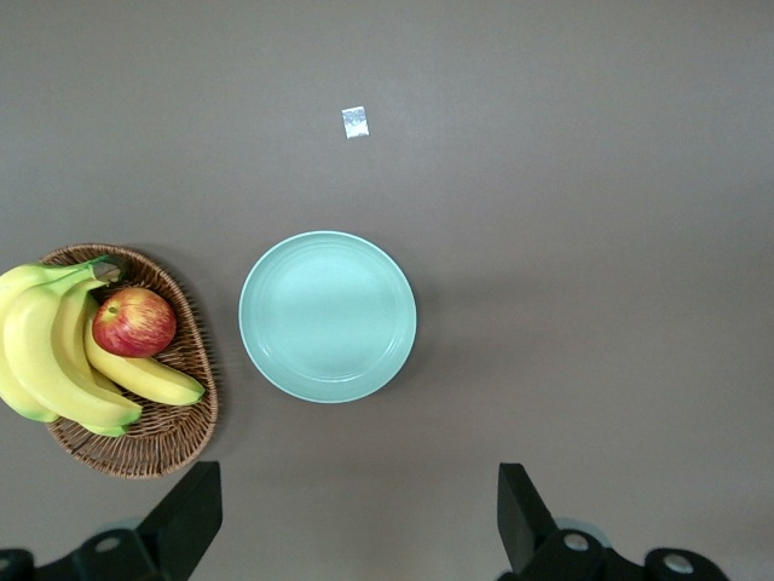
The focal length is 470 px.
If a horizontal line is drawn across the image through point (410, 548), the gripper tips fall above it.
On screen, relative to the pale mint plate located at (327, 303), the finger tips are lower.
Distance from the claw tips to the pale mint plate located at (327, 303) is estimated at 0.383 m.
